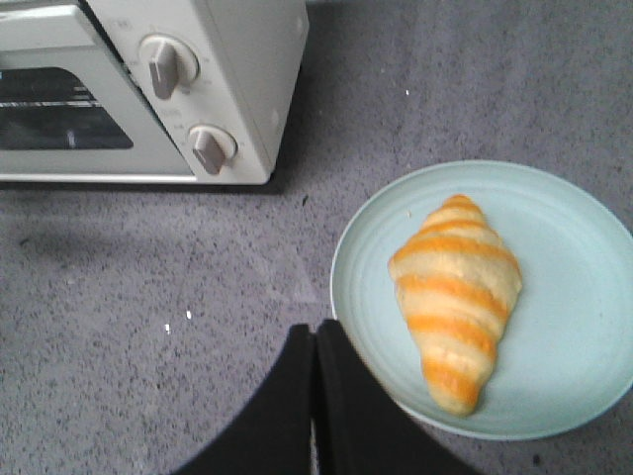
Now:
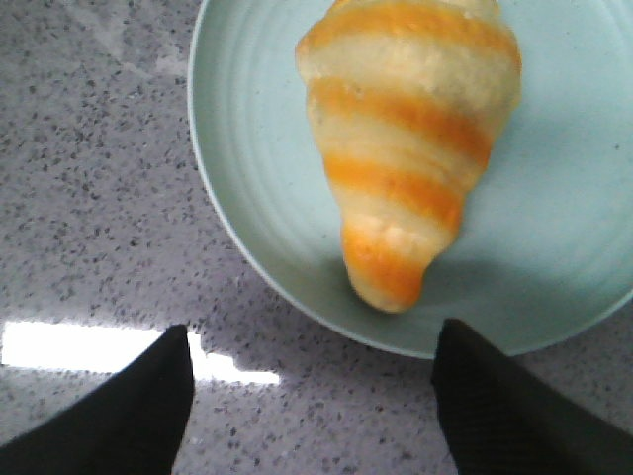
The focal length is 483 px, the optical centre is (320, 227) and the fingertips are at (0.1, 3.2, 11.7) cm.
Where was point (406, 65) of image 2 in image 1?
[446, 264]
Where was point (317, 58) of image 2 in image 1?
[399, 266]
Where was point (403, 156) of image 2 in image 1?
[450, 311]
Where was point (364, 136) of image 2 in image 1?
[427, 302]
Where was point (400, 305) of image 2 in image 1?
[462, 405]
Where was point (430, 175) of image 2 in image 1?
[468, 322]
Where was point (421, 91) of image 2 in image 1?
[456, 277]
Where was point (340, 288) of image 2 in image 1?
[425, 401]
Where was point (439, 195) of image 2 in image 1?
[476, 333]
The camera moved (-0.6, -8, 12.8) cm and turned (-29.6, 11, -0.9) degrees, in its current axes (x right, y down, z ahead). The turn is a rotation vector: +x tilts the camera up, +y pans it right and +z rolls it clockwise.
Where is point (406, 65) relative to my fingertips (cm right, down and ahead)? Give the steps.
Match in image 1: (446, 264)
Lens distortion: small
Without the rotation = (446, 264) rotated by (29.6, -11, 0.9) degrees = (358, 3)
Parallax in y = 3 - 65 = -62 px
Pixels from centre = 3 - 227 = -224 px
Depth = (focal length * move down - pixels from centre * move ahead) / parallax = (483 * (-8) - (-224) * 12.8) / (-62) = (-3864 - (-2867.2)) / (-62) = -996.8 / (-62) = 16.1 cm
Right of the camera = (x - centre x) * depth / focal length = (406 - 320) * 16.1 / 483 = 2.9 cm
Down from the camera = (y - centre y) * depth / focal length = (65 - 227) * 16.1 / 483 = -5.4 cm
From the fingertips = (right, down, depth) - fingertips = (2.9, -5.4, 16.1) - (0.1, 3.2, 11.7) = (2.8, -8.6, 4.4) cm
Would closing now pinch that exact spot? no
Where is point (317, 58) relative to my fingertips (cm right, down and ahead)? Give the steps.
Match in image 1: (399, 266)
Lens distortion: small
Without the rotation = (399, 266) rotated by (29.6, -11, 0.9) degrees = (308, 3)
Parallax in y = 3 - 58 = -55 px
Pixels from centre = 3 - 227 = -224 px
Depth = (focal length * move down - pixels from centre * move ahead) / parallax = (483 * (-8) - (-224) * 12.8) / (-55) = (-3864 - (-2867.2)) / (-55) = -996.8 / (-55) = 18.1 cm
Right of the camera = (x - centre x) * depth / focal length = (317 - 320) * 18.1 / 483 = -0.1 cm
Down from the camera = (y - centre y) * depth / focal length = (58 - 227) * 18.1 / 483 = -6.3 cm
From the fingertips = (right, down, depth) - fingertips = (-0.1, -6.3, 18.1) - (0.1, 3.2, 11.7) = (-0.2, -9.5, 6.4) cm
Would closing now pinch that exact spot? no
